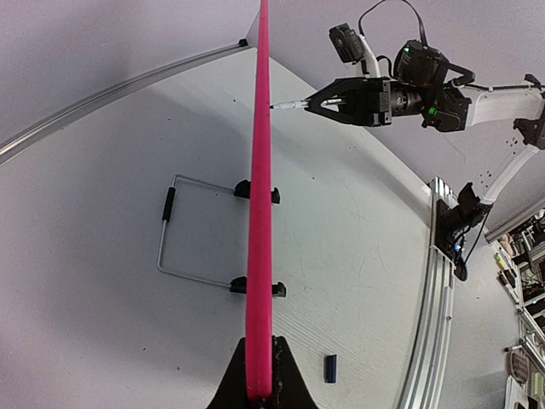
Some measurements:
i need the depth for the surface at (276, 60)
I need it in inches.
Around 33 in

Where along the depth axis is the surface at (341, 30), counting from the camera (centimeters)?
Around 33 cm

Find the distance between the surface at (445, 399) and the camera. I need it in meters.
Around 0.39 m

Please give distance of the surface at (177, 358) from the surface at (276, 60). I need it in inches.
Around 33 in

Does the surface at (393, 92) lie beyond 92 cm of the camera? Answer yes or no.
No

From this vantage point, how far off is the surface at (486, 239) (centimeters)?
Around 79 cm

